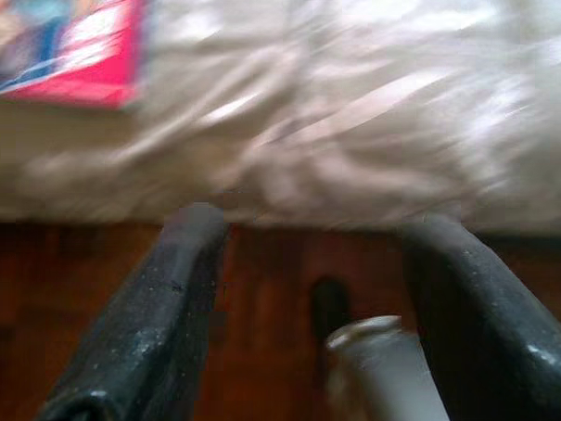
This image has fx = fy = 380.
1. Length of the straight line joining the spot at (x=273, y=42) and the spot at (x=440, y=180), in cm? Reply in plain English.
They're about 15cm apart.
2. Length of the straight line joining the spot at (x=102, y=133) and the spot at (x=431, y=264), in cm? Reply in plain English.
They're about 24cm apart.
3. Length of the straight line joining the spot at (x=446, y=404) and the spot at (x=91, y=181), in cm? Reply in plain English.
They're about 26cm apart.
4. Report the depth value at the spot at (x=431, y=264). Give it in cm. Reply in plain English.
Somewhere near 8cm.
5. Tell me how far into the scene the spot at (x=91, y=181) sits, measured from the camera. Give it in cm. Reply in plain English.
Depth: 26cm.
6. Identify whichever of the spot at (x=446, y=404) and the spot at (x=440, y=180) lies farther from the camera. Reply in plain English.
That would be the spot at (x=440, y=180).
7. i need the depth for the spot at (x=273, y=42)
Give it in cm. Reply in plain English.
The spot at (x=273, y=42) sits about 26cm away.
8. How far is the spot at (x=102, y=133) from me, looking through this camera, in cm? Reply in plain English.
Its depth is about 26cm.
